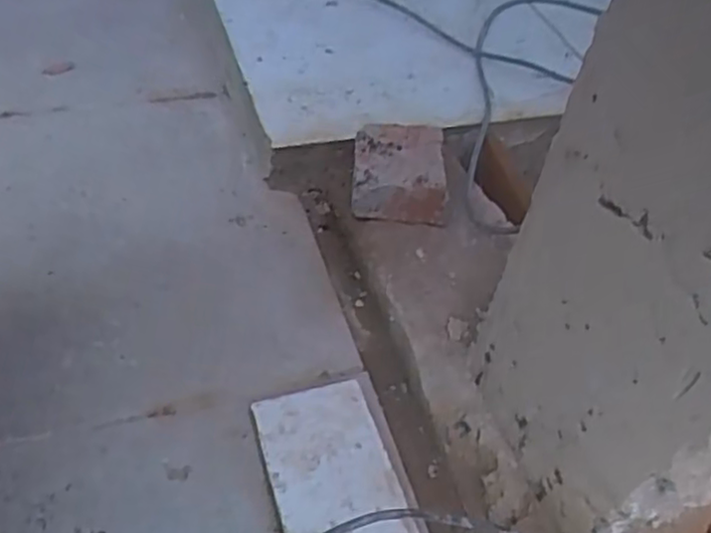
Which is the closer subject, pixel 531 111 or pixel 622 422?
pixel 622 422

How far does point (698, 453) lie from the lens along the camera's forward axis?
0.328 meters

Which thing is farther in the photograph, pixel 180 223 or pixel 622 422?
pixel 180 223

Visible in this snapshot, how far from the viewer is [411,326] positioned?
57.7 cm

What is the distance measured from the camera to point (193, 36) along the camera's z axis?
886 millimetres

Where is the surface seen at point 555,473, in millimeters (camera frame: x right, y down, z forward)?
(127, 132, 451)

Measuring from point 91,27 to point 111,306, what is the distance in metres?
0.513

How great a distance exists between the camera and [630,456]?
1.244ft

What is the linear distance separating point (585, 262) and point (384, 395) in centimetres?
24.7

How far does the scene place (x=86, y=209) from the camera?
69.8 cm

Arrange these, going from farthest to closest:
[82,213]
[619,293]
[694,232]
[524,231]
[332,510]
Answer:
[82,213], [332,510], [524,231], [619,293], [694,232]

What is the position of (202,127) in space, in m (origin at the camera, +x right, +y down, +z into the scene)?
(-0.170, -0.154, 0.790)

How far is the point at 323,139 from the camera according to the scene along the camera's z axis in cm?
70.5

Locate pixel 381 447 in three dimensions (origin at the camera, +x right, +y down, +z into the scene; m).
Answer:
(0.020, 0.138, 0.540)

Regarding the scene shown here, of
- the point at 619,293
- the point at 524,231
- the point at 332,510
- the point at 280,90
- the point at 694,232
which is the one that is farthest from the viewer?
the point at 280,90

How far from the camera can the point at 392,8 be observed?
2.838ft

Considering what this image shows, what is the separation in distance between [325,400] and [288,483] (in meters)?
0.076

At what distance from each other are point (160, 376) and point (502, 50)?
1.764 ft

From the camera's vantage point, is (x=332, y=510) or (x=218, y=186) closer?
(x=332, y=510)

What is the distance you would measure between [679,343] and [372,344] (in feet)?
1.069

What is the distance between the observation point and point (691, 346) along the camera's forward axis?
32.0cm

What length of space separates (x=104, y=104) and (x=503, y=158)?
0.465 m

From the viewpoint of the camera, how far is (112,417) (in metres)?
0.547
